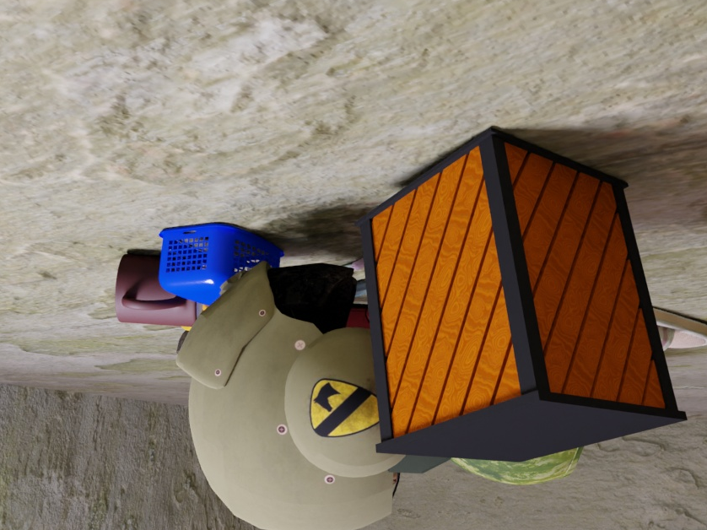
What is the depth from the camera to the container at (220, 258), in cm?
75.4
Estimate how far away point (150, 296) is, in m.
0.774
